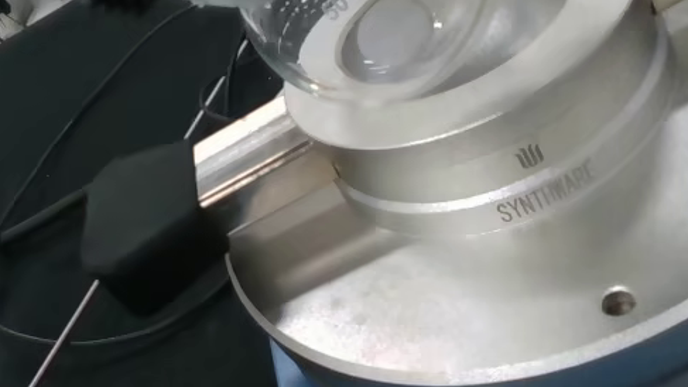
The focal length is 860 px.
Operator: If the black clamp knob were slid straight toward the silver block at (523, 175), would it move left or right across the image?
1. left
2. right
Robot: 2
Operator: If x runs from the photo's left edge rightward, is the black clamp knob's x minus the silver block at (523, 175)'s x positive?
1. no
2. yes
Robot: 1
